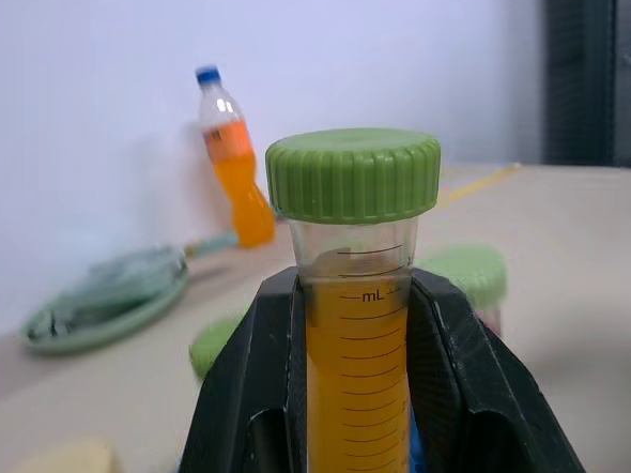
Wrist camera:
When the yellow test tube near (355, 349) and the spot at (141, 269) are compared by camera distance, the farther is the spot at (141, 269).
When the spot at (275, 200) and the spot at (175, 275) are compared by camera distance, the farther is the spot at (175, 275).
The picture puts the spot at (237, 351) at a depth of 0.067 metres.
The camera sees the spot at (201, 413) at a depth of 0.060 metres.
